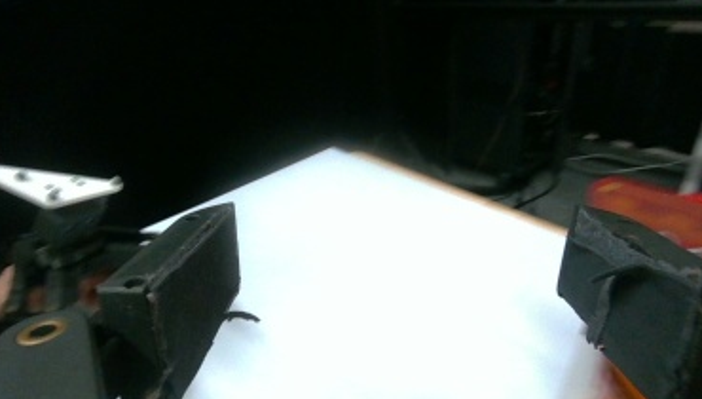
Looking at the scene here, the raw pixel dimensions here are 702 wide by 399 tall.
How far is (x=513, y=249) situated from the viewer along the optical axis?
489mm

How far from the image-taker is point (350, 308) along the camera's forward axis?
0.435 m

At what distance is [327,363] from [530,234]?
0.298 m

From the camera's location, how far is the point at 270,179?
719mm

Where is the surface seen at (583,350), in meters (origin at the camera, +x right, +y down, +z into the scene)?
(0.206, 0.134, 0.357)

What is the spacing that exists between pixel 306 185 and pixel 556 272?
397 millimetres

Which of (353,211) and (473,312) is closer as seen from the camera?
(473,312)

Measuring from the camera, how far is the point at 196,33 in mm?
1154

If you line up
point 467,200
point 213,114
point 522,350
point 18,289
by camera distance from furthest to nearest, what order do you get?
point 213,114
point 467,200
point 522,350
point 18,289

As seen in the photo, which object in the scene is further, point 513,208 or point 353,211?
point 513,208

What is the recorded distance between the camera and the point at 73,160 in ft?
3.385

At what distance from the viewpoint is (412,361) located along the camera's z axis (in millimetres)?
368

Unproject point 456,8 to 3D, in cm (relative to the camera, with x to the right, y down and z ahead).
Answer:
(32.6, -59.0, 127.9)

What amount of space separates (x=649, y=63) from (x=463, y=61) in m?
0.980

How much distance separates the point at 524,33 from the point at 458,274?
1.268 meters

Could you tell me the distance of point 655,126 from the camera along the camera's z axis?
1.909m

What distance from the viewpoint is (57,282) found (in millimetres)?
305

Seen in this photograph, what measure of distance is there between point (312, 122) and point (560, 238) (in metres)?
1.194

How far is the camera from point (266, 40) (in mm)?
1324

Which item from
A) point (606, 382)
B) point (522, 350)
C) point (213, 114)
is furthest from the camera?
point (213, 114)

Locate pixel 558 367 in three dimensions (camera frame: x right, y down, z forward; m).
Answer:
(0.178, 0.144, 0.346)

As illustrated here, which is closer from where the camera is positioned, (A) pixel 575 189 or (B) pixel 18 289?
(B) pixel 18 289

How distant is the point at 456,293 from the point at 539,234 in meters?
0.152
